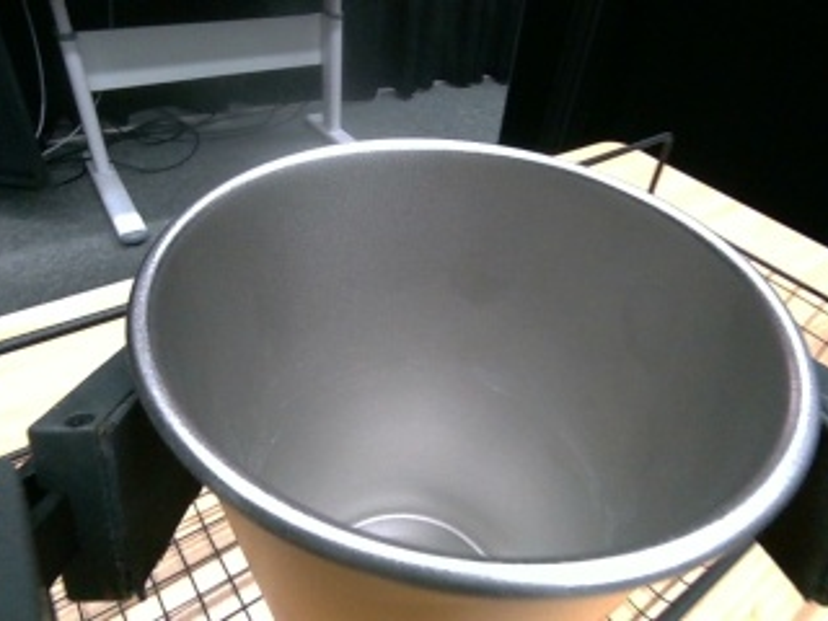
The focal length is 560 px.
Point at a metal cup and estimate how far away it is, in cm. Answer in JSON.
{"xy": [461, 389], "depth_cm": 11.8}
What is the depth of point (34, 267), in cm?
129.9
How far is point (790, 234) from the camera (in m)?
0.461
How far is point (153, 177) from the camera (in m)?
1.630
